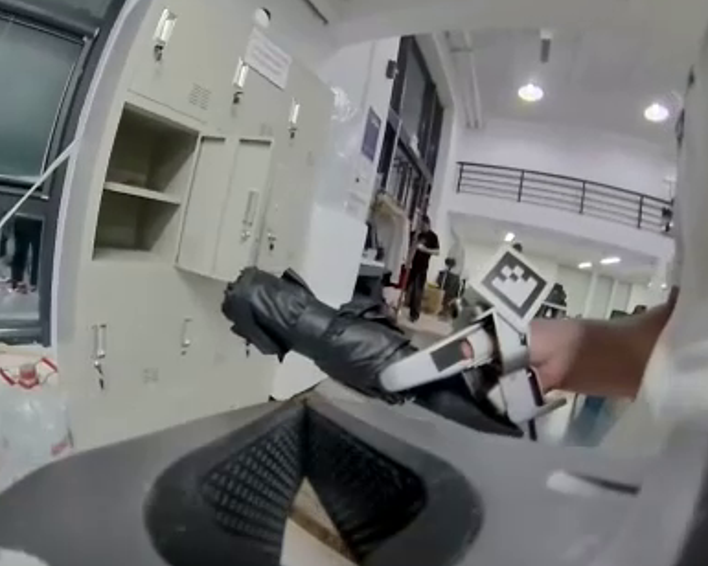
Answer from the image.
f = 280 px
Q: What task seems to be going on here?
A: Handling a folded black umbrella near lockers
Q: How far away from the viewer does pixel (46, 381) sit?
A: 21.6 inches.
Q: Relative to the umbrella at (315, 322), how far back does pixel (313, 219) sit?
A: 38.2 inches.
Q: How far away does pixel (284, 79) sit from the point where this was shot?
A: 34.5 inches.
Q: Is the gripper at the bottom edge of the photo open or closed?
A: It looks closed or nearly closed, with the fingertips meeting
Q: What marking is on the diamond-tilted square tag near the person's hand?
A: A black and white blocky pattern
